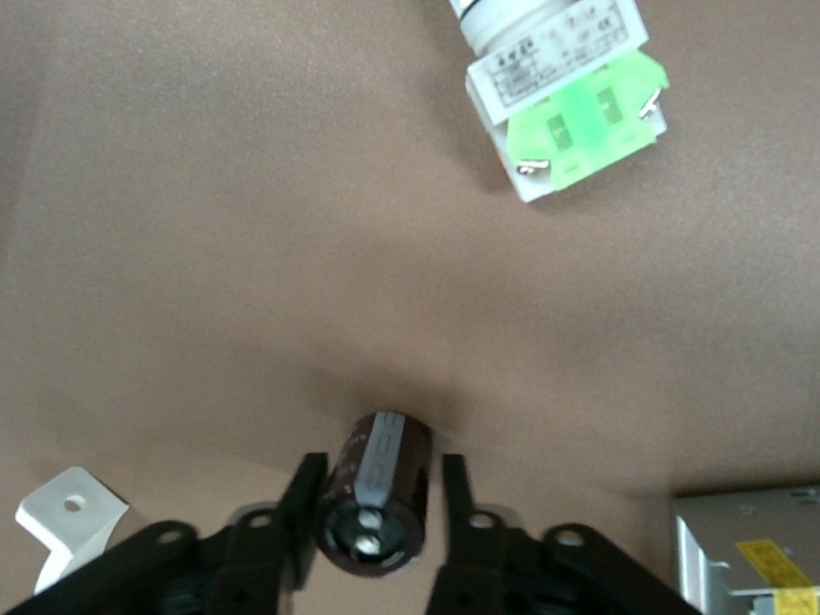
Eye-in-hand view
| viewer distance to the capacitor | 12.5 cm |
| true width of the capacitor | 2.7 cm |
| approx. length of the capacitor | 4.8 cm |
